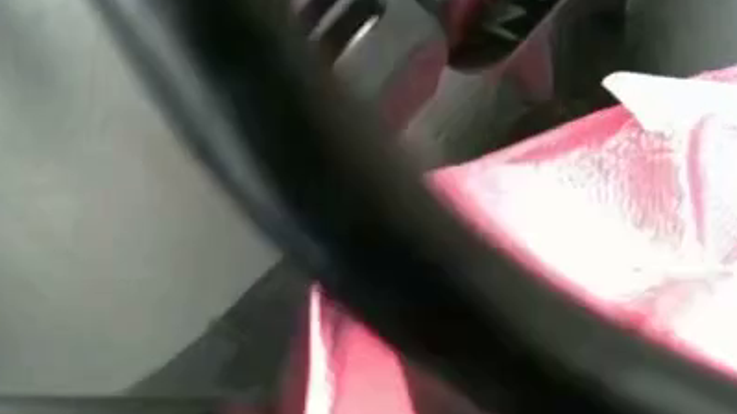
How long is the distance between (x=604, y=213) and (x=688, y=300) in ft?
0.102

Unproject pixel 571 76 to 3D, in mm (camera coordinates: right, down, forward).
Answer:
(64, -42, 198)

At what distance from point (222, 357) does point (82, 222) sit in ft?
0.696

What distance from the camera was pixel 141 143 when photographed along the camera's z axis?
24.5 cm

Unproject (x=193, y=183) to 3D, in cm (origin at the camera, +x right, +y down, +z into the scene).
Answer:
(-7.1, -0.9, 23.3)

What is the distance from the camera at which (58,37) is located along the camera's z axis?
0.897ft

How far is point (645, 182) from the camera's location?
0.175 meters

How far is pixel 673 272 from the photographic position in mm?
168

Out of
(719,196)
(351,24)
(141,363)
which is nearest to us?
(351,24)

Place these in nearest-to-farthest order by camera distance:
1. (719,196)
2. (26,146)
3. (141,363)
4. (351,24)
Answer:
(351,24), (719,196), (141,363), (26,146)

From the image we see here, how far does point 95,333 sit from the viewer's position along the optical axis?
0.234 m

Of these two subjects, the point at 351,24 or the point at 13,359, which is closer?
the point at 351,24

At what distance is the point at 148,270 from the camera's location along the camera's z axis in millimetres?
232

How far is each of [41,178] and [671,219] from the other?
0.248m

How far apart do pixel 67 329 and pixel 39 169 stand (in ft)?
0.252

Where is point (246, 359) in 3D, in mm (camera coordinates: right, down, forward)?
(-13, 16, 64)

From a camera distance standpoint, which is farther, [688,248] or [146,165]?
[146,165]

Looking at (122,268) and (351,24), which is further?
(122,268)

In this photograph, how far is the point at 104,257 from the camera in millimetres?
240

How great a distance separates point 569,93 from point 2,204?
24.7cm

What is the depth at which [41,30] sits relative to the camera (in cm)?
27.8

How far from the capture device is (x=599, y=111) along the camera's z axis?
0.183 m

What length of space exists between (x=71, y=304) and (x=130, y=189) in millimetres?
54
